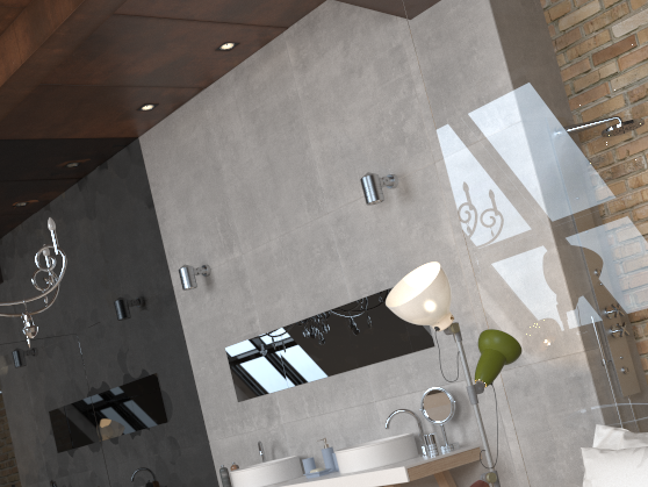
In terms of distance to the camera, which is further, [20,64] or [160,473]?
[160,473]

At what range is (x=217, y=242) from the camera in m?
6.89

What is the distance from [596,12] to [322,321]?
274 centimetres

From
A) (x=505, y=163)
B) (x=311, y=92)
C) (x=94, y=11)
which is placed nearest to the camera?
(x=505, y=163)

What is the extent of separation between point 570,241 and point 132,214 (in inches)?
154

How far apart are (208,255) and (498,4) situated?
10.6 feet

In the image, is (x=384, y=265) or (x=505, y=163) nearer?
(x=505, y=163)

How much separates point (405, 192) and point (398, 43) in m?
0.78

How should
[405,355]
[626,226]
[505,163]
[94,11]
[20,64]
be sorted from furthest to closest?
[405,355] > [20,64] > [94,11] > [505,163] > [626,226]

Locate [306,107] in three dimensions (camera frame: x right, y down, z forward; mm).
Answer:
(-110, -796, 6151)

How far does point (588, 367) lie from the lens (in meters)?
4.10

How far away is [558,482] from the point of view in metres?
4.24

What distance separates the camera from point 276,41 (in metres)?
6.30

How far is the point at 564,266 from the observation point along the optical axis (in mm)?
4158

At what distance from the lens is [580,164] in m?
4.08

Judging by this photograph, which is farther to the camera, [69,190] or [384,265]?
[69,190]

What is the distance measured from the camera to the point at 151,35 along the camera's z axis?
19.0 feet

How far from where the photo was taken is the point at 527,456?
14.2ft

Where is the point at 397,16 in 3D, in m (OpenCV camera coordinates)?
(0.38, -1.19, 5.58)

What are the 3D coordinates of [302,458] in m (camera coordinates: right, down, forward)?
(-0.13, 1.35, 6.40)

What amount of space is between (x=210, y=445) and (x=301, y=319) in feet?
4.63

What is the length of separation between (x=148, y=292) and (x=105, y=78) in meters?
1.64

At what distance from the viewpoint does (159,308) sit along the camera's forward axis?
23.6ft
